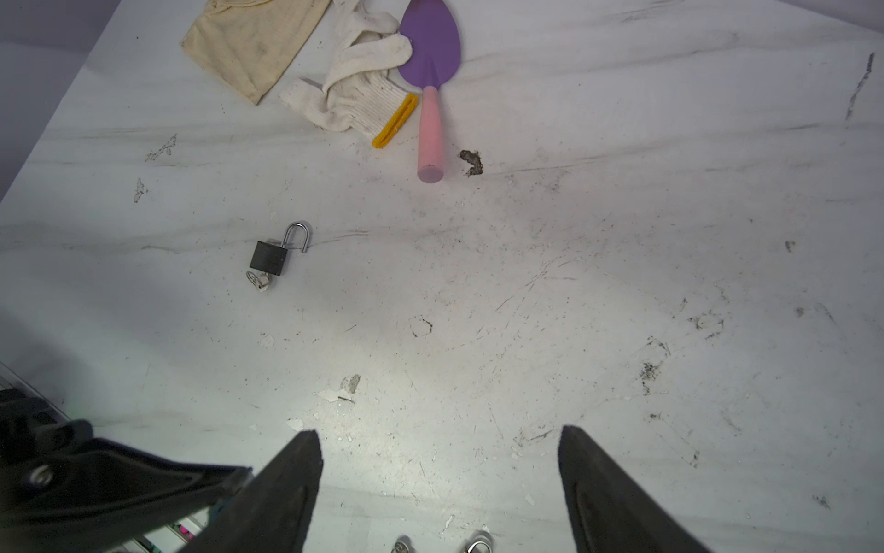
> If an outpainting tool extended the scene outward past the purple trowel @ x=428, y=26, away from the black padlock @ x=268, y=260, which border would grow, left or right?
A: left
B: right
B
> To wedge a folded napkin into the gap between the black padlock @ x=268, y=260 and the purple trowel @ x=428, y=26, which side of the black padlock @ x=268, y=260 should it go against, from the camera's view: left or right?
A: right
B: left
A
> Cutting away the image from the bottom up, is the black padlock @ x=268, y=260 gone before the purple trowel @ x=428, y=26?
A: yes
B: no
A
